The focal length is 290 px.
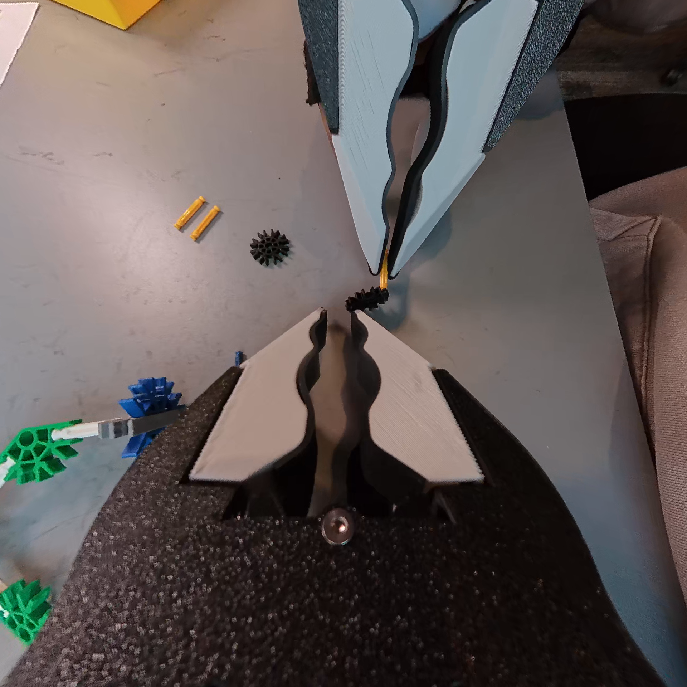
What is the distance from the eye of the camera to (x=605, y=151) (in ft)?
0.871

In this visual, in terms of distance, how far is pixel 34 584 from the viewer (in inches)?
4.52

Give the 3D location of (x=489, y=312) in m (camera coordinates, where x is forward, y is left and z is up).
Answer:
(0.159, -0.081, 0.017)

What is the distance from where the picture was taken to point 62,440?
4.89 inches

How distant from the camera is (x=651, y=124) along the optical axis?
0.893ft

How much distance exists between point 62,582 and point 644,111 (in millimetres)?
547

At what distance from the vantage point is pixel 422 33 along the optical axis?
11.6 cm

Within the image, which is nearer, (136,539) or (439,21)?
(136,539)

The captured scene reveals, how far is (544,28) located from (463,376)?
13.2 centimetres

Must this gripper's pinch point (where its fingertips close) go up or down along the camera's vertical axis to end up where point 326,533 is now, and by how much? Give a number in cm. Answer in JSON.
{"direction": "down", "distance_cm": 4.9}

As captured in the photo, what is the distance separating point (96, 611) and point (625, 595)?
186 mm

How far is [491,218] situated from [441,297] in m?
0.063

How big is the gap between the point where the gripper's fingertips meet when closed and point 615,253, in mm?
182

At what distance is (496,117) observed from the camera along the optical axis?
0.109 metres

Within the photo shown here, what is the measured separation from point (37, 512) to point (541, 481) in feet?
0.672

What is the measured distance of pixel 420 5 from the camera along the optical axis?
107 mm

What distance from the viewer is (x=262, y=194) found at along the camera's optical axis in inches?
7.26

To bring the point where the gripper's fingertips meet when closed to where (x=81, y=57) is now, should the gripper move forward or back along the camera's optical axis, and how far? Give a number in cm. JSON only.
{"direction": "forward", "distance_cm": 7.1}

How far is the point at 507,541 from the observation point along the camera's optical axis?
0.054 m

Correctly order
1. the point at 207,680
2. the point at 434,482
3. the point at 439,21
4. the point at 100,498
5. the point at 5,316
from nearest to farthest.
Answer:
the point at 207,680
the point at 434,482
the point at 439,21
the point at 100,498
the point at 5,316

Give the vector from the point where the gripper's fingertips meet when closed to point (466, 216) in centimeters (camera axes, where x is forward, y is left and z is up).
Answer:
(2.4, -7.6, 6.4)

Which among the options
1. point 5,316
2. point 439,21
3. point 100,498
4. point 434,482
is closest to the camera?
point 434,482

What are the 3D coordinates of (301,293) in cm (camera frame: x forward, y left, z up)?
(16.4, 2.4, 2.9)

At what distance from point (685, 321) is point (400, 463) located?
0.161 m

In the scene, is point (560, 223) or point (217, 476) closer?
point (217, 476)

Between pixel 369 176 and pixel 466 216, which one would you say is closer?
pixel 369 176

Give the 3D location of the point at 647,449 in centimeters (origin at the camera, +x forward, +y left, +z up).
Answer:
(13.7, -14.5, -5.0)
